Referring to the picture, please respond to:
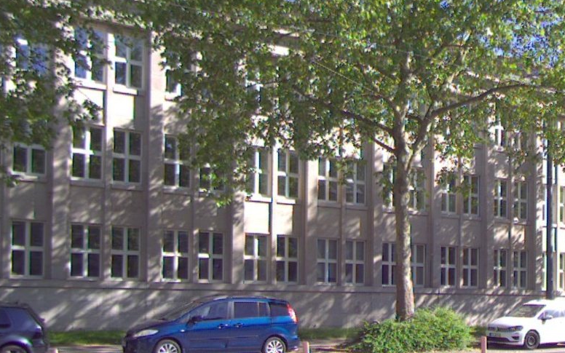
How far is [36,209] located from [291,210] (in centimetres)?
987

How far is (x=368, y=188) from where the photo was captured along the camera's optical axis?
32701mm

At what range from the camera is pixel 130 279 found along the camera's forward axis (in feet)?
92.3

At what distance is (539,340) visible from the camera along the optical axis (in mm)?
22412

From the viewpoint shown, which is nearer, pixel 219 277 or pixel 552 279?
pixel 219 277

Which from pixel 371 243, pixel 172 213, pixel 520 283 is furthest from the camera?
pixel 520 283

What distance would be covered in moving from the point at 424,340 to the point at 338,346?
260 centimetres

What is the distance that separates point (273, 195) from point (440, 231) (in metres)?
8.75

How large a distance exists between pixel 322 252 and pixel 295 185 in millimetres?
3080

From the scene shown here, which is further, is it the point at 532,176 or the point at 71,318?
the point at 532,176

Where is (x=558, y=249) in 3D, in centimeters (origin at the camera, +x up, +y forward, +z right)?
(-365, 3730, 1497)

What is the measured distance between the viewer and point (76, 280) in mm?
27005

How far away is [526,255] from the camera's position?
36.2 meters

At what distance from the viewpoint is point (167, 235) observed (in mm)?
33468

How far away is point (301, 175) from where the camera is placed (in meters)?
31.5

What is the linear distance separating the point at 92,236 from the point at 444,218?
1621 cm

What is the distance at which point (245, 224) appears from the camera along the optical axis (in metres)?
30.2

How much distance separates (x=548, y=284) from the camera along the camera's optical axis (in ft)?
121

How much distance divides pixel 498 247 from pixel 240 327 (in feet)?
79.2

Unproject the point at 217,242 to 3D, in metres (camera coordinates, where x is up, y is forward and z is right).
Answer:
(-3.14, 35.84, -3.10)

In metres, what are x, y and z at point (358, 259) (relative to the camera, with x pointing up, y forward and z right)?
(-3.58, 32.37, 3.46)

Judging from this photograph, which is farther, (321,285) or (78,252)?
(321,285)

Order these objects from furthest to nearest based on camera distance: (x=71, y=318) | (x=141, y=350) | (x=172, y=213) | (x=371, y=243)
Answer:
(x=371, y=243), (x=172, y=213), (x=71, y=318), (x=141, y=350)
